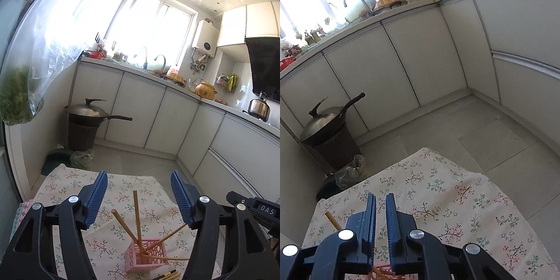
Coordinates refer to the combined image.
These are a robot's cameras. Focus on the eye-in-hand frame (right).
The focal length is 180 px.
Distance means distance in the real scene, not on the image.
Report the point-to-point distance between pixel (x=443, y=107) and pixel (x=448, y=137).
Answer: Looks like 36.7 centimetres.
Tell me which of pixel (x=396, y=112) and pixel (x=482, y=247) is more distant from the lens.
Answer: The farther one is pixel (x=396, y=112).
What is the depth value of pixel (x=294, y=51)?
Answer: 117.7 centimetres from the camera.
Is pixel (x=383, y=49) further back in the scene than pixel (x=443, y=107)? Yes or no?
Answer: No.
